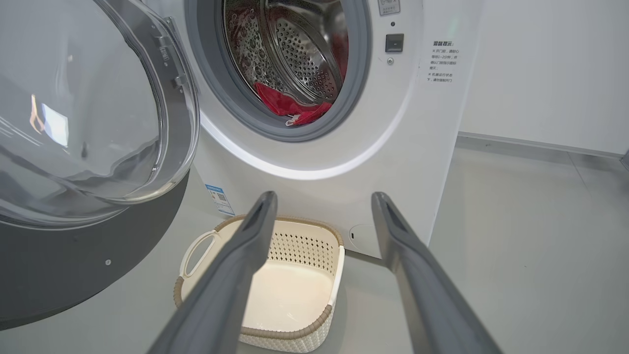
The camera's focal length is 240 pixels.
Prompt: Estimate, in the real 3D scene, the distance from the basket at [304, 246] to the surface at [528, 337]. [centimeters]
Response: about 44.4 centimeters

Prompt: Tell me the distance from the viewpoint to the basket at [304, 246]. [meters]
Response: about 0.534 meters

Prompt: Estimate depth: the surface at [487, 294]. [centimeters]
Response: about 47.6 centimeters

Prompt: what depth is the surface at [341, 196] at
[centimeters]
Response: about 46.6 centimeters

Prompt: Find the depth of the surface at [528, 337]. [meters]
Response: about 0.404 meters

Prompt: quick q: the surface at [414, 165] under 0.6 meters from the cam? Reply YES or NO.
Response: YES

